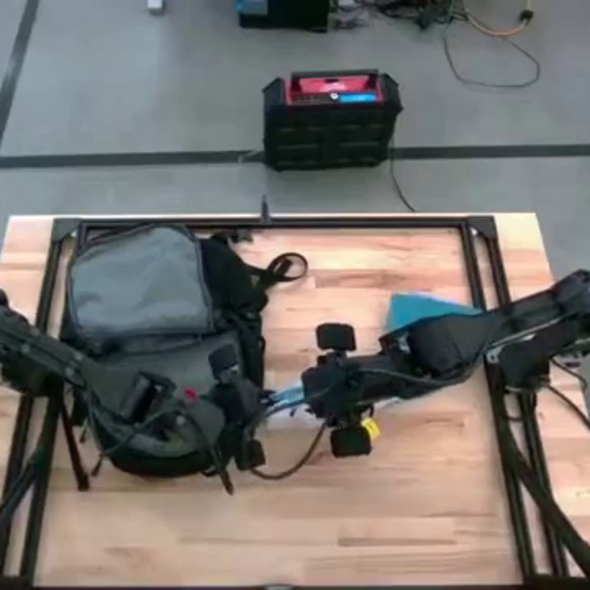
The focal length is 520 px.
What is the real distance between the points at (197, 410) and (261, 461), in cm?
14.6
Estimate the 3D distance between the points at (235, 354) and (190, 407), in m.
0.151
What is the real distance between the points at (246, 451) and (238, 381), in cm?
10.8
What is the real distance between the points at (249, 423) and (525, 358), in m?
0.476
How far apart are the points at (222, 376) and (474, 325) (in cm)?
33.5
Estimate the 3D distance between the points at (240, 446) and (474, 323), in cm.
37.0
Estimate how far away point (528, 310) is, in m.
0.614
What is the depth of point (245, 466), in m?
0.756
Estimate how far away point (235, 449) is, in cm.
78.0
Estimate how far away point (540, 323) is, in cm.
60.6
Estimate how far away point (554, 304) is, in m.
0.615
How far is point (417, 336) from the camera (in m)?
0.609
